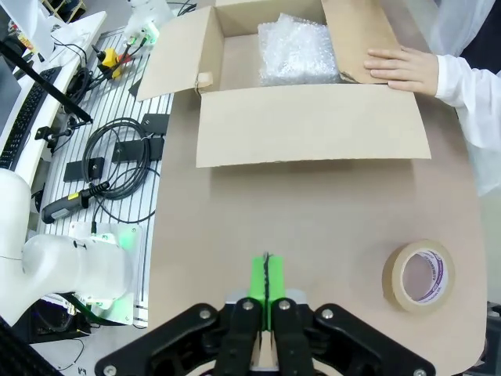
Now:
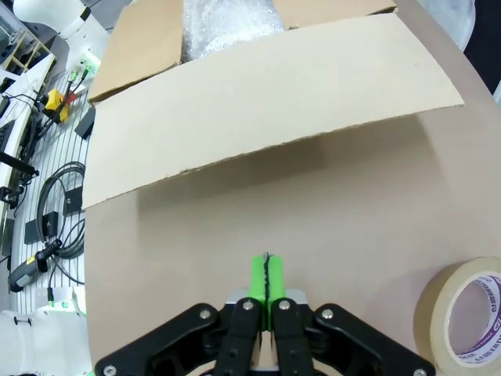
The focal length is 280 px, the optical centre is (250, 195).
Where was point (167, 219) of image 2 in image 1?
[234, 182]
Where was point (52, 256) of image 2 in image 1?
[95, 195]
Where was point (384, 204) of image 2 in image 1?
[374, 200]
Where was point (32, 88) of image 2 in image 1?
[83, 40]
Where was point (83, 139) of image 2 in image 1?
[135, 99]
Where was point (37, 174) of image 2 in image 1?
[91, 122]
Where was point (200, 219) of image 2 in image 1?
[257, 186]
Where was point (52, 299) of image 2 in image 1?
[94, 232]
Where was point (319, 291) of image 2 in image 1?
[327, 243]
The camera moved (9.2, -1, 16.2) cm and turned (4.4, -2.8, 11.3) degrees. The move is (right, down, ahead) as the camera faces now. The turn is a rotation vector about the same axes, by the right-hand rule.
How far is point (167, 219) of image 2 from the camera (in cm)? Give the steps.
Same point in image 1: (234, 182)
Lens distortion: small
With the camera's turn undone = (234, 182) rotated by (-4.4, 2.8, -11.3) degrees = (248, 205)
Parallax in x = 248 − 167 = 81 px
Pixels from centre = 248 − 250 = -2 px
Depth = (focal length × move right − pixels from centre × move ahead) / parallax = (280 × 9.2 − (-2) × 16.2) / 81 = (2576 − (-32.4)) / 81 = 2608.4 / 81 = 32.2 cm
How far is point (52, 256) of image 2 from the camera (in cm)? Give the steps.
Same point in image 1: (95, 195)
Lens distortion: too large to triangulate
Depth by eye ≈ 52.1 cm
